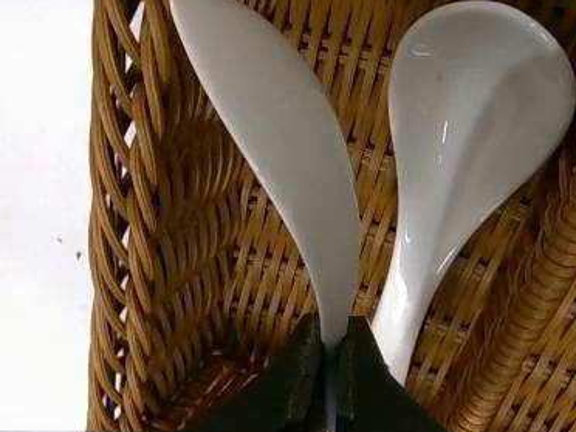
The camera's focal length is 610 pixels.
<question>Is pixel [332, 335] set back farther from the camera than pixel [449, 160]?</question>
<answer>no</answer>
<question>Which of the two, pixel [308, 397] or pixel [163, 200], is further from the camera?</question>
<answer>pixel [163, 200]</answer>
<question>I want to know how far pixel [31, 262] is from pixel [332, 335].</question>
<answer>19.4 cm</answer>
<question>Work out how far pixel [68, 93] is from the camera's viewpoint.</question>
<answer>22.5 cm</answer>
<question>Please tell me the depth of pixel [338, 161] as seen from the camera.</question>
<answer>11.6 cm</answer>
<question>For this image, is pixel [31, 262] less than 50 cm away from the camera?</question>
<answer>yes</answer>
